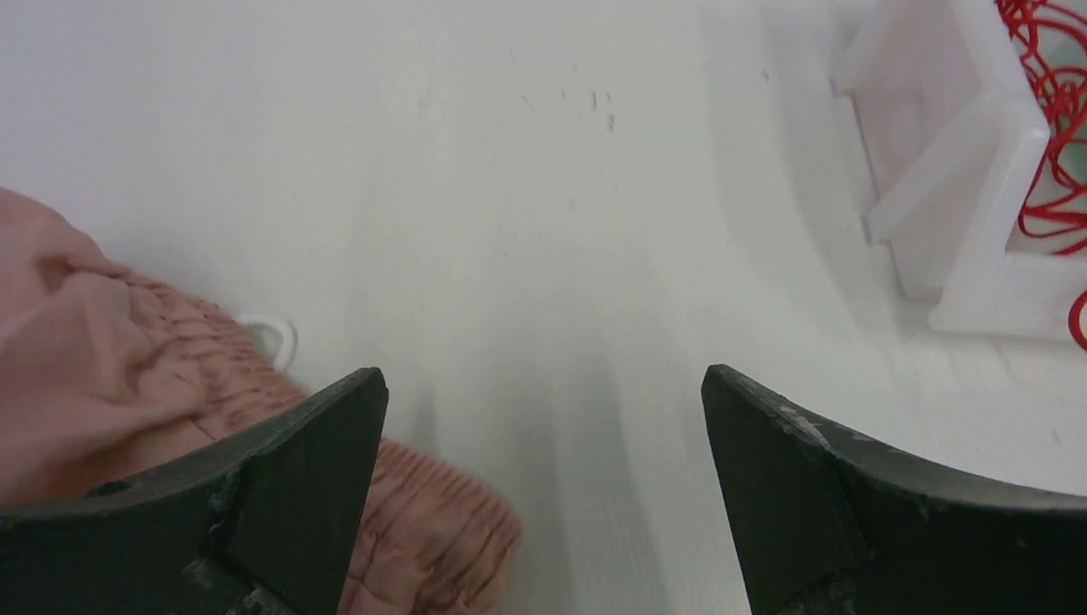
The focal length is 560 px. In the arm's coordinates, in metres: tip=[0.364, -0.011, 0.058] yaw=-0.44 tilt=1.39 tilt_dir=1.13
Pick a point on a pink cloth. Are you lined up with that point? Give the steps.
Pink cloth: pixel (137, 377)
Going straight down, the gripper lands at: (543, 433)
Offset right in the picture ≈ -0.112 m
Offset up in the picture ≈ 0.001 m
Picture right, in the arm's axes = (cos(yaw), sin(yaw)) = (cos(-0.44), sin(-0.44)) = (0.905, -0.426)
Picture up, in the arm's axes = (-sin(yaw), cos(yaw)) = (0.426, 0.905)
Move = offset right * picture right + offset up * picture up = -0.112 * (0.905, -0.426) + 0.001 * (0.426, 0.905) = (-0.101, 0.049) m
New position = tip + move = (0.364, -0.011) + (-0.101, 0.049) = (0.263, 0.038) m
Length of the move = sqrt((-0.101)^2 + 0.049^2) = 0.112 m
Lined up (within 0.02 m)? 0.112 >= 0.02, so no
